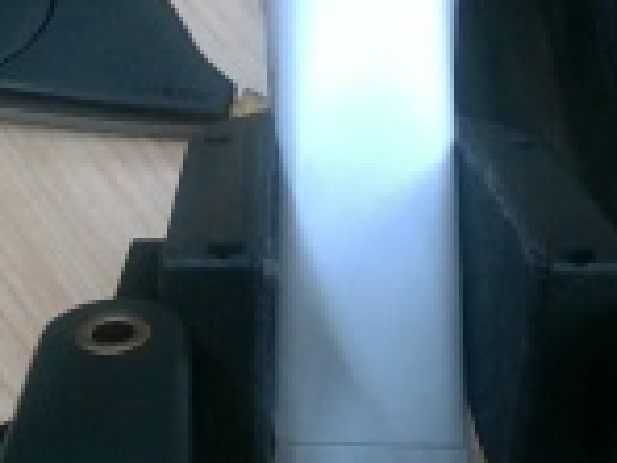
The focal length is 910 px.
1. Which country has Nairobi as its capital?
Nairobi is the capital of Kenya.
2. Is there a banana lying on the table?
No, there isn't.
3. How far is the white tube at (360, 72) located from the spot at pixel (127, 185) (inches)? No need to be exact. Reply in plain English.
A straight line from the white tube at (360, 72) to the spot at pixel (127, 185) would be 4 inches long.
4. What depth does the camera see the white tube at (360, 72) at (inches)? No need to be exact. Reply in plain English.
In camera coordinates, the white tube at (360, 72) has a depth of 4 inches.
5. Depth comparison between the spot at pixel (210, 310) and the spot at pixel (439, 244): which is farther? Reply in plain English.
In this photo, of the spot at pixel (210, 310) and the spot at pixel (439, 244), the more distant one is the spot at pixel (439, 244).
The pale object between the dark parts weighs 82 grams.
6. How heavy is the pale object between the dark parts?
82 grams
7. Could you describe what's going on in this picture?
A pale, smooth object with a bright glare at the top sits between two dark, blocky parts that look like gripper jaws. Behind them is a light wood-grain surface with another dark object at the upper left. The picture is a bit blurry.
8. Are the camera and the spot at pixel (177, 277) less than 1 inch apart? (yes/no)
no
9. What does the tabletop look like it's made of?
It seems to be wood, or a surface with a light wood-grain finish.
